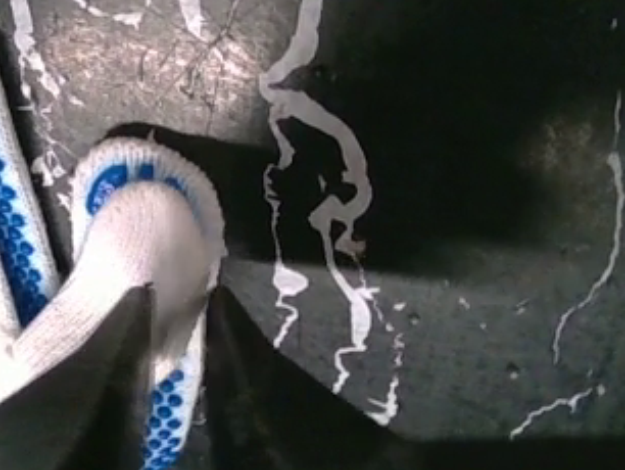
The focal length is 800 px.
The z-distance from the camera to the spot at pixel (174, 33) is 13.4 cm.
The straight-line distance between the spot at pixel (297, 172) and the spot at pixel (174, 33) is 3.3 cm.
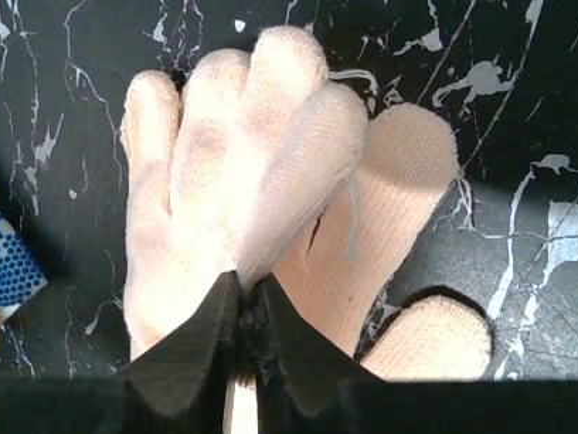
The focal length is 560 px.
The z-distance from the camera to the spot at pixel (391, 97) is 17.1 cm.
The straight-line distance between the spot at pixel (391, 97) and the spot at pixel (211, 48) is 6.9 cm.
